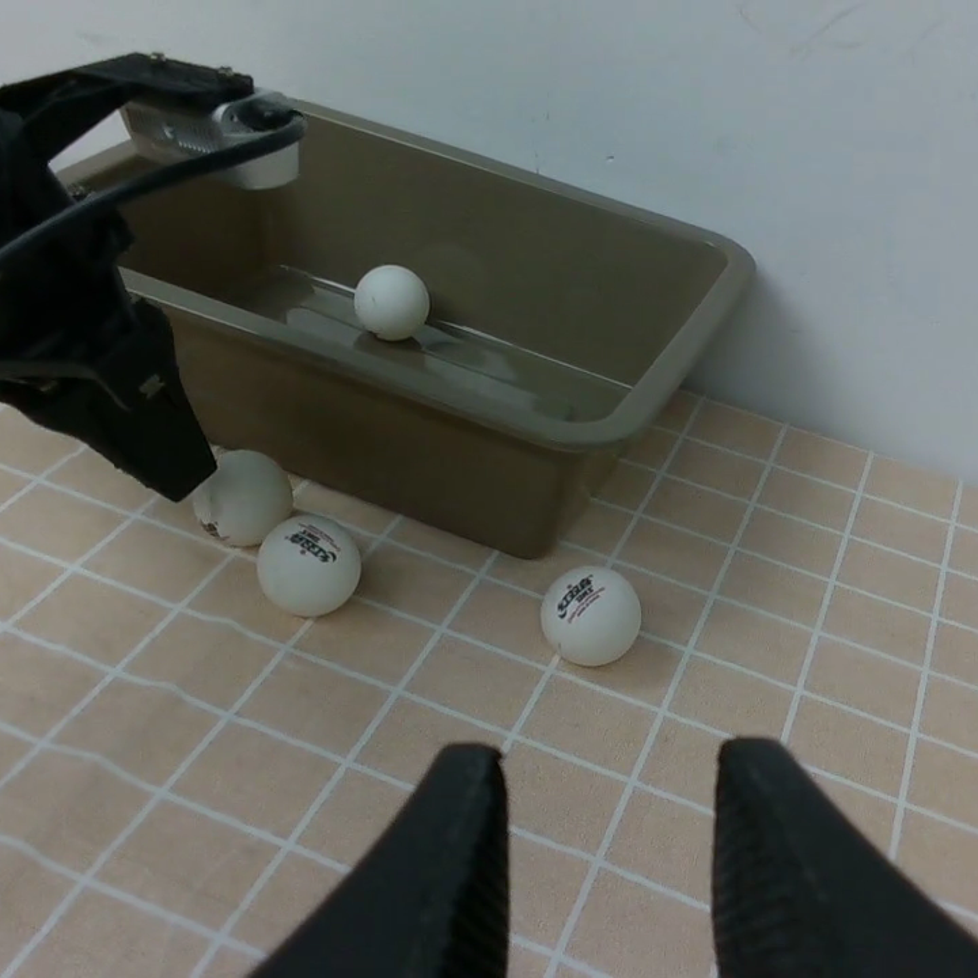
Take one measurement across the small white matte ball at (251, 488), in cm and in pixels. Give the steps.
True size: about 3.9 cm
Edge pixels: (208, 532), (276, 464)
Apparent size = sqrt((276 - 208)^2 + (532 - 464)^2) = 96 px
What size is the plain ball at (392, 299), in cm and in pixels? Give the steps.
True size: about 3.9 cm
Edge pixels: (392, 265), (392, 340)
Apparent size = 340 - 265 = 75 px
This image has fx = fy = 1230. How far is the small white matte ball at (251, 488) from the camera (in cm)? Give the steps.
Distance from the camera = focal length * true size / apparent size = 1230 * 3.9 / 96 = 50.0 cm
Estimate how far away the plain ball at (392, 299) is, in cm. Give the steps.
Distance from the camera = focal length * true size / apparent size = 1230 * 3.9 / 75 = 64.0 cm
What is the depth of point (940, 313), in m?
0.620
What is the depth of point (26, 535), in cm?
50.9
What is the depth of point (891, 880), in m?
0.088
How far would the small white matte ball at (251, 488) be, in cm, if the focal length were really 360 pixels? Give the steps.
Distance from the camera = focal length * true size / apparent size = 360 * 3.9 / 96 = 14.6 cm
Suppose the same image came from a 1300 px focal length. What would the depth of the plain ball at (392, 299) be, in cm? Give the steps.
Distance from the camera = focal length * true size / apparent size = 1300 * 3.9 / 75 = 67.6 cm
